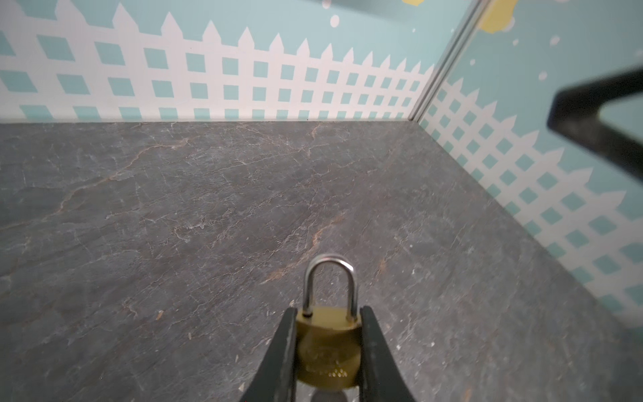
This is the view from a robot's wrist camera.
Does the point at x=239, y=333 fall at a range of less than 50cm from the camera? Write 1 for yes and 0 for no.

1

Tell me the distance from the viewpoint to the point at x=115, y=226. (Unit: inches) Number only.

11.1

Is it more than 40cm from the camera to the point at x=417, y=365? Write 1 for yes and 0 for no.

0

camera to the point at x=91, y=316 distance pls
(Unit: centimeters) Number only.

22.3

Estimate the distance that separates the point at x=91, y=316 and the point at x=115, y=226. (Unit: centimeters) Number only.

10.2

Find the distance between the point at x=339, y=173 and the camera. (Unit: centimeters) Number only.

47.1

